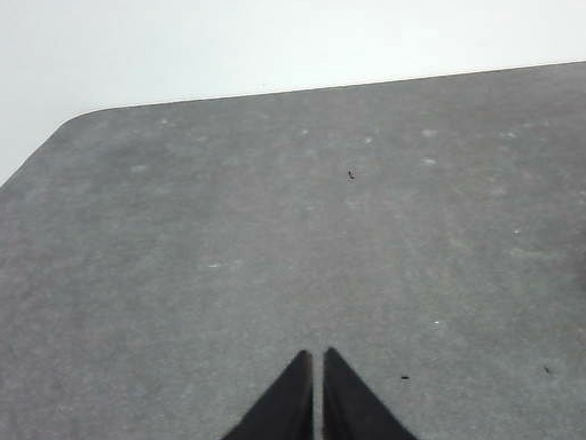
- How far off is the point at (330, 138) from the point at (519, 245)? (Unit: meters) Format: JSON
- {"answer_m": 0.259}
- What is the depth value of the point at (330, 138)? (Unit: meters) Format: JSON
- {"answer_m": 0.561}
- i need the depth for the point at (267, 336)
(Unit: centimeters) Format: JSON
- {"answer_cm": 30.5}
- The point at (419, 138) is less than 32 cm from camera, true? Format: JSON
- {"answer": false}
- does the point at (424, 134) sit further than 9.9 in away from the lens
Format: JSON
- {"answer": true}
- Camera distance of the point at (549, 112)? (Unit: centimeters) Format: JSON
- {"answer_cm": 56.0}
